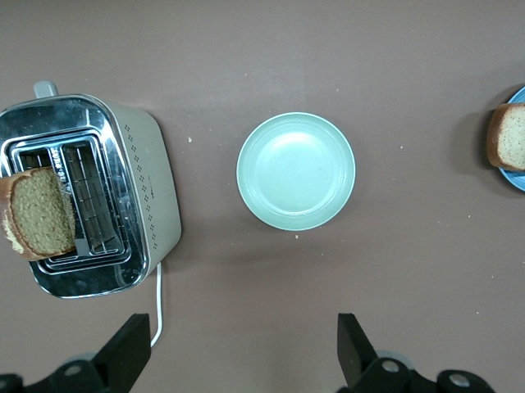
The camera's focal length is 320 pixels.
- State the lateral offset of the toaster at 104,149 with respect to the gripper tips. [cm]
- 18 cm left, approximately.
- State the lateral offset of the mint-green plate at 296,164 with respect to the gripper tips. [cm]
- 6 cm right, approximately.
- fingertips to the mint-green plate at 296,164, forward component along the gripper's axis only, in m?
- About 0.39 m.
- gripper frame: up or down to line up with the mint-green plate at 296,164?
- Move up.
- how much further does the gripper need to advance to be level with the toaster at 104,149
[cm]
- About 21 cm along the axis.
